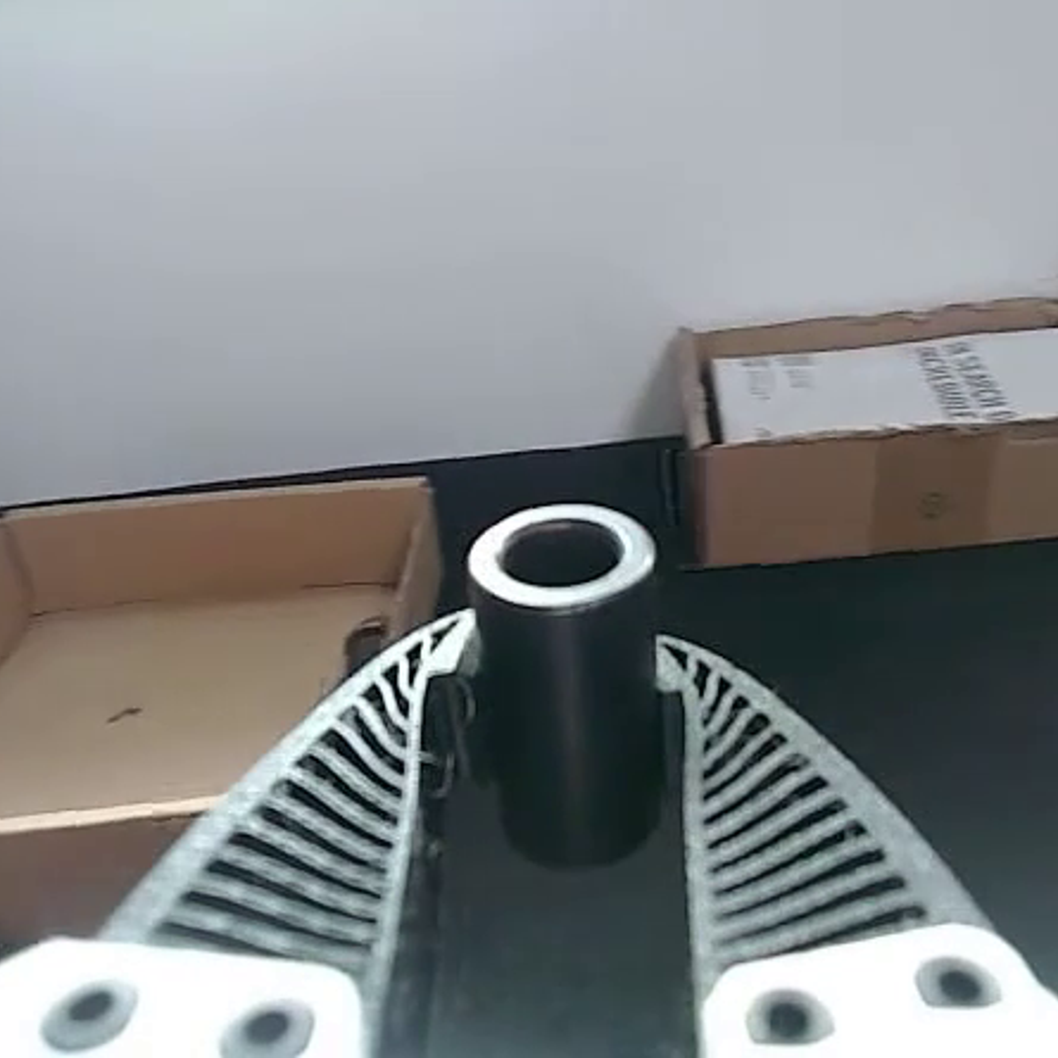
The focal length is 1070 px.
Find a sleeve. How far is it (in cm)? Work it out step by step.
Position in the image: (559, 714)
Edge pixels: (556, 505), (567, 869)
Span in pixels = √((567 − 556)² + (869 − 505)²) = 364 px
Real span ≈ 4.2 cm
Distance = focal length × real span ÷ span in pixels = 1070 × 4.2 ÷ 364 = 12.3 cm
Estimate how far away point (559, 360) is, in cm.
48.7
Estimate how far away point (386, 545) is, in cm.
40.3
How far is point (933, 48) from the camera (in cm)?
43.2
